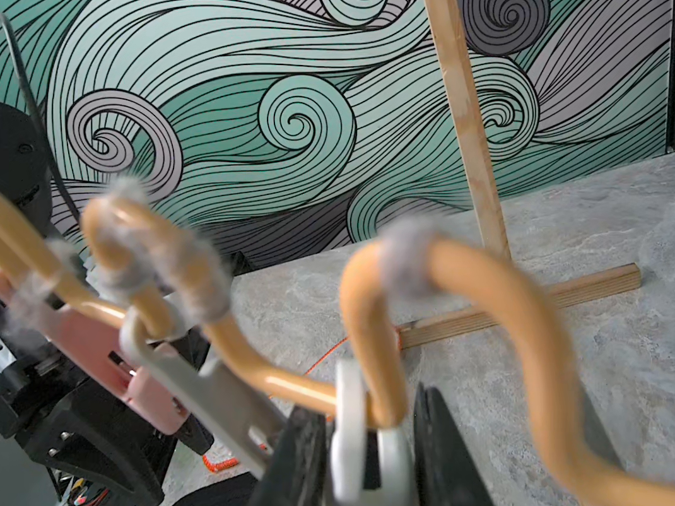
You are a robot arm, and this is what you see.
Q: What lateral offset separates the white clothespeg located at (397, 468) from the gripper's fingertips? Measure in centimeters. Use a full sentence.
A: Centering the tool tip on the white clothespeg located at (397, 468) calls for a sideways translation of 0.6 centimetres right.
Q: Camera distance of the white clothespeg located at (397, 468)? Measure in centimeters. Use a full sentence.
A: The white clothespeg located at (397, 468) appears at a camera distance of 7.5 centimetres.
